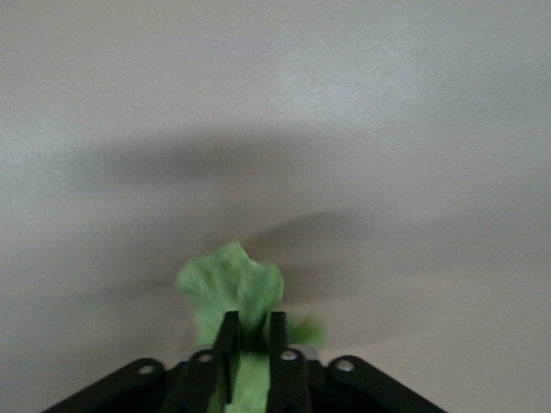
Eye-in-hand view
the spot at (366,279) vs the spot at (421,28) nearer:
The spot at (421,28)
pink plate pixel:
Pink plate not found
